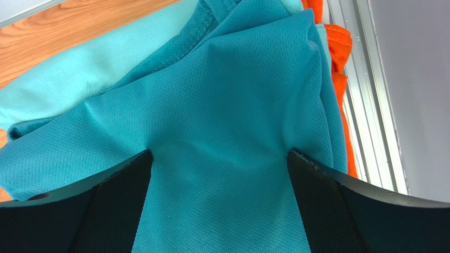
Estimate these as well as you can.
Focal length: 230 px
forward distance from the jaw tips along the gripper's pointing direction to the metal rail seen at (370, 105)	4 in
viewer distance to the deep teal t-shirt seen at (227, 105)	6 in
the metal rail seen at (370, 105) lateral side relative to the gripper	Right
